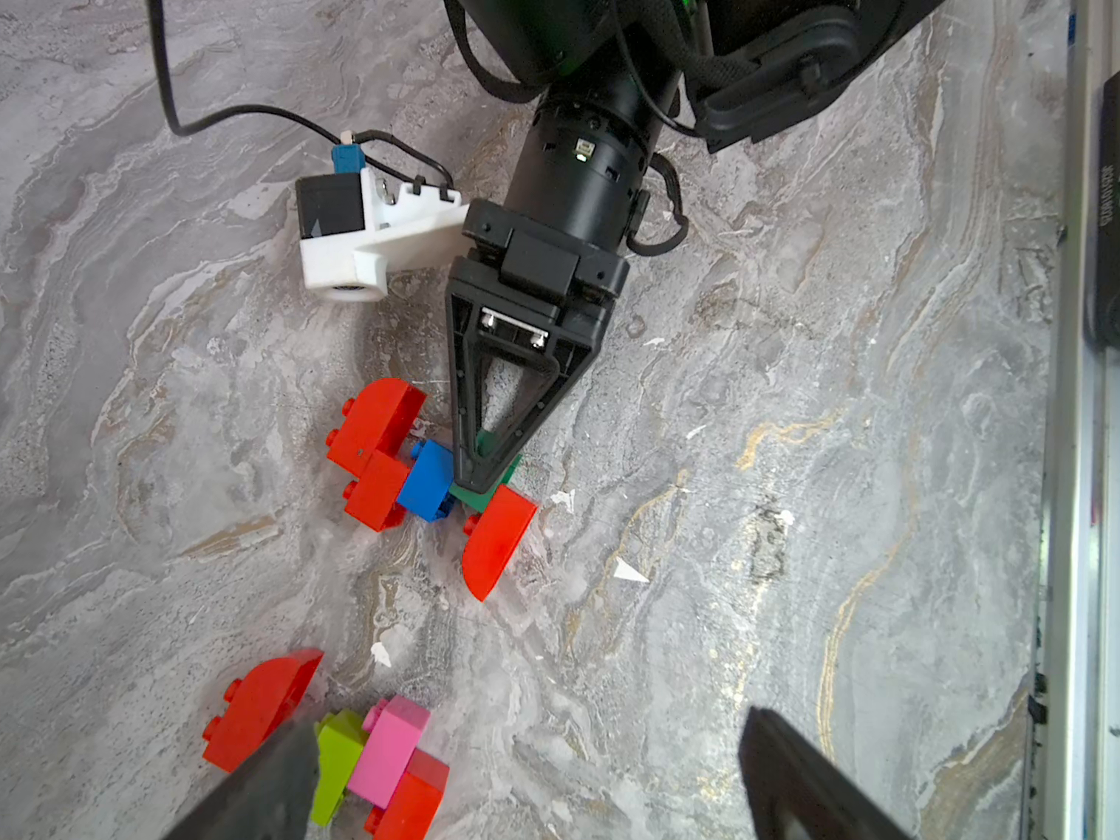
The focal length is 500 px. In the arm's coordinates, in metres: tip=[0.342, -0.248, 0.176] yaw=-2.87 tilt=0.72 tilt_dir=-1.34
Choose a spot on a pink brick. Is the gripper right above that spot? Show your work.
Pink brick: pixel (389, 740)
Going straight down, the gripper lands at: (519, 645)
Offset right in the picture: about -0.056 m
Offset up in the picture: about -0.032 m
Picture right, in the arm's axes = (cos(yaw), sin(yaw)) = (cos(-2.87), sin(-2.87)) = (-0.963, -0.268)
Picture up, in the arm's axes = (-sin(yaw), cos(yaw)) = (0.268, -0.963)
Move = offset right * picture right + offset up * picture up = -0.056 * (-0.963, -0.268) + (-0.032) * (0.268, -0.963) = (0.045, 0.046) m
Goal = tip + move = (0.342, -0.248) + (0.045, 0.046) = (0.387, -0.202) m
Length of the move = sqrt(0.045^2 + 0.046^2) = 0.064 m
Lined up (within 0.02 m)? 0.064 >= 0.02, so no
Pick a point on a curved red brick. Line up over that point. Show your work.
Curved red brick: pixel (496, 537)
Going straight down, the gripper lands at: (519, 645)
Offset right in the picture: about -0.011 m
Offset up in the picture: about 0.048 m
Picture right, in the arm's axes = (cos(yaw), sin(yaw)) = (cos(-2.87), sin(-2.87)) = (-0.963, -0.268)
Picture up, in the arm's axes = (-sin(yaw), cos(yaw)) = (0.268, -0.963)
Move = offset right * picture right + offset up * picture up = -0.011 * (-0.963, -0.268) + 0.048 * (0.268, -0.963) = (0.023, -0.043) m
Goal = tip + move = (0.342, -0.248) + (0.023, -0.043) = (0.365, -0.291) m
Length of the move = sqrt(0.023^2 + (-0.043)^2) = 0.049 m
Lined up already (within 0.02 m)? 0.049 >= 0.02, so no
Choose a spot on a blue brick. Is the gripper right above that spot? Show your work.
Blue brick: pixel (430, 478)
Going straight down, the gripper lands at: (519, 645)
Offset right in the picture: about -0.041 m
Offset up in the picture: about 0.072 m
Picture right, in the arm's axes = (cos(yaw), sin(yaw)) = (cos(-2.87), sin(-2.87)) = (-0.963, -0.268)
Picture up, in the arm's axes = (-sin(yaw), cos(yaw)) = (0.268, -0.963)
Move = offset right * picture right + offset up * picture up = -0.041 * (-0.963, -0.268) + 0.072 * (0.268, -0.963) = (0.059, -0.058) m
Goal = tip + move = (0.342, -0.248) + (0.059, -0.058) = (0.401, -0.306) m
Length of the move = sqrt(0.059^2 + (-0.058)^2) = 0.083 m
Lined up (within 0.02 m)? 0.083 >= 0.02, so no
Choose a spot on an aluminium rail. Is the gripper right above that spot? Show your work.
Aluminium rail: pixel (1091, 537)
Going straight down, the gripper lands at: (519, 645)
Offset right in the picture: about 0.323 m
Offset up in the picture: about 0.050 m
Picture right, in the arm's axes = (cos(yaw), sin(yaw)) = (cos(-2.87), sin(-2.87)) = (-0.963, -0.268)
Picture up, in the arm's axes = (-sin(yaw), cos(yaw)) = (0.268, -0.963)
Move = offset right * picture right + offset up * picture up = 0.323 * (-0.963, -0.268) + 0.050 * (0.268, -0.963) = (-0.298, -0.135) m
Goal = tip + move = (0.342, -0.248) + (-0.298, -0.135) = (0.044, -0.383) m
Length of the move = sqrt((-0.298)^2 + (-0.135)^2) = 0.327 m
Lined up (within 0.02 m)? 0.327 >= 0.02, so no
